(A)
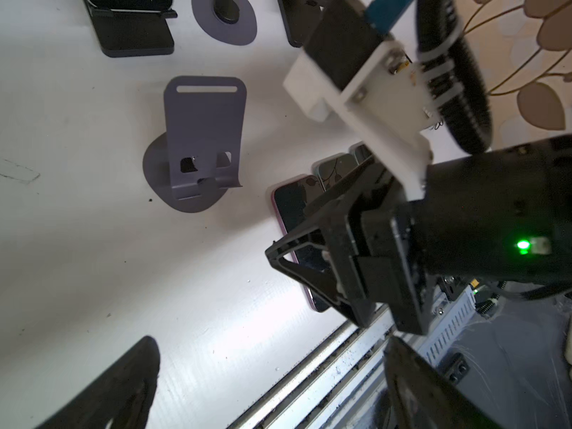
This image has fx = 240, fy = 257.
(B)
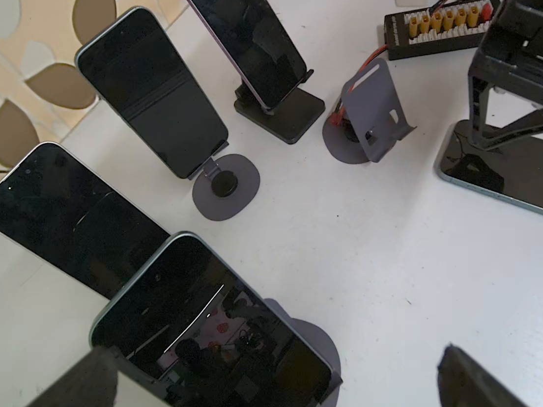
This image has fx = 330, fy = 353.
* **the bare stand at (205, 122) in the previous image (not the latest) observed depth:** 7 inches
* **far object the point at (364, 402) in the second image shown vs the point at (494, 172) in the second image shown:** The point at (494, 172) in the second image shown
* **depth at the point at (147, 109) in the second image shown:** 11 inches
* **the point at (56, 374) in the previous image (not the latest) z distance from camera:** 7 inches
